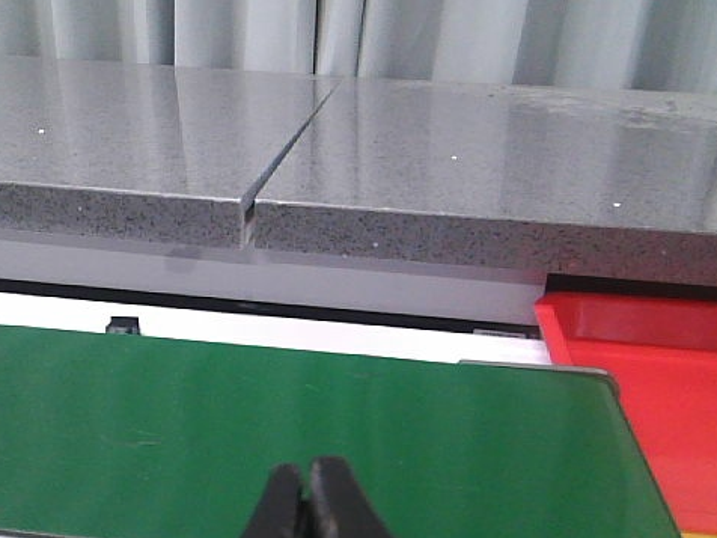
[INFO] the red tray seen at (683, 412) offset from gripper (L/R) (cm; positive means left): -23.9
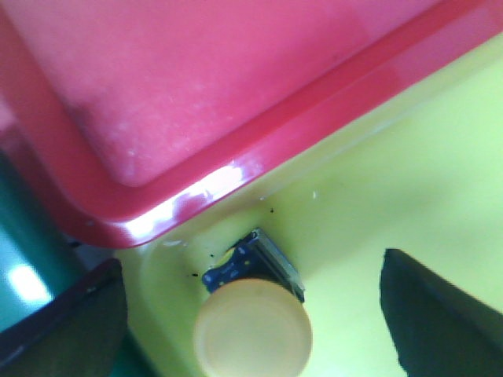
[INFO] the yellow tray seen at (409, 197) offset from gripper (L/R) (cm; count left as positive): -7.6
